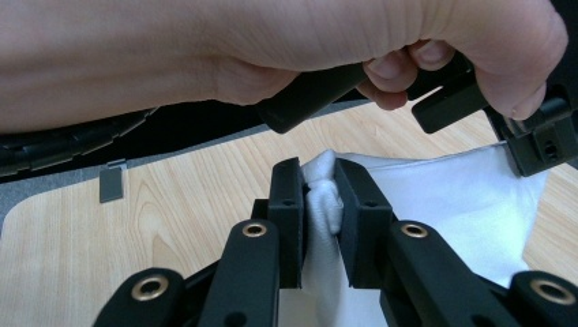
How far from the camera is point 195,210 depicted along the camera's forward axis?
0.953 ft

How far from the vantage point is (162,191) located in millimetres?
304

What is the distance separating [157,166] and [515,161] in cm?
31.6

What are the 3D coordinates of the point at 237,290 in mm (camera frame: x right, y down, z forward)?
(-11, 28, 65)

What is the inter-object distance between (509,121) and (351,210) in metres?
0.061

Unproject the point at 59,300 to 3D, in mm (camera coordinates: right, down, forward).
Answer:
(-175, 105, 225)

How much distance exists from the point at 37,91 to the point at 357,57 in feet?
0.220

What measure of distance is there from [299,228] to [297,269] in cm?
1.4

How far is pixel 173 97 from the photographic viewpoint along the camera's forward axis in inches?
3.58

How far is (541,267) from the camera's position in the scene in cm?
26.9

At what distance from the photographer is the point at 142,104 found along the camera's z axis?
7.4 cm

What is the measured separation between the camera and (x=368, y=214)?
0.091 meters

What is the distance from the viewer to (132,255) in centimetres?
25.4

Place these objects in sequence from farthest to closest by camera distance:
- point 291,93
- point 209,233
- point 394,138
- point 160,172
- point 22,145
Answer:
point 394,138, point 160,172, point 209,233, point 291,93, point 22,145

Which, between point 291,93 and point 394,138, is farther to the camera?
point 394,138

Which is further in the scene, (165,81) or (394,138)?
(394,138)

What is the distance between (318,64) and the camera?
0.201 ft

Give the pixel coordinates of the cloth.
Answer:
[451,198]
